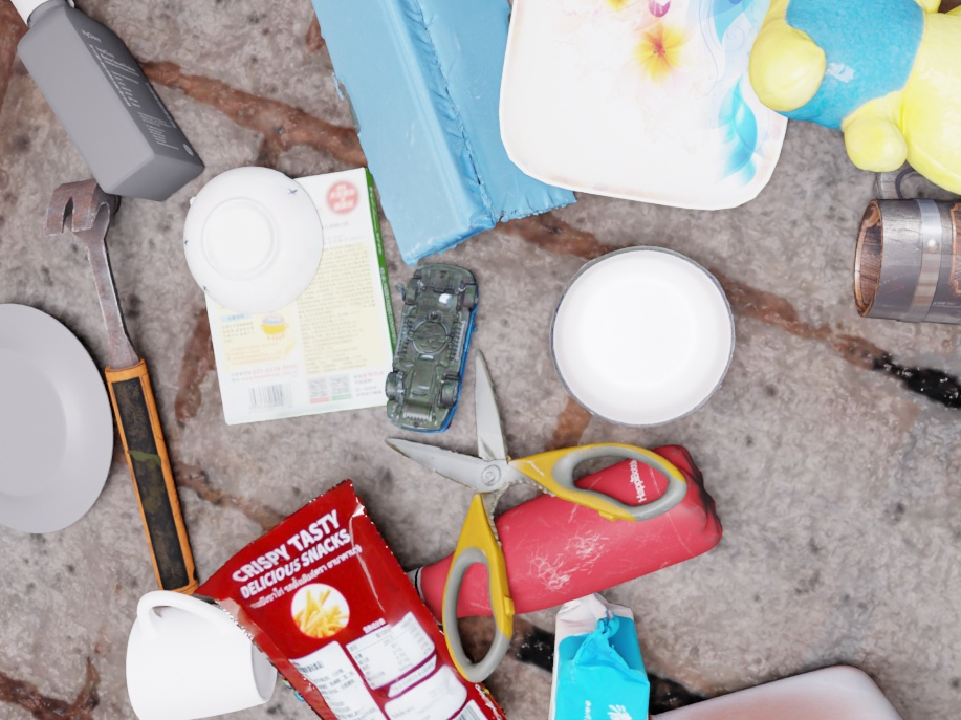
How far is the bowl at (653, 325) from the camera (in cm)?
63.2
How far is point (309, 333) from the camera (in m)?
0.68
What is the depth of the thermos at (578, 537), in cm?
65.5
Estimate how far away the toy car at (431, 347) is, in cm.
66.7
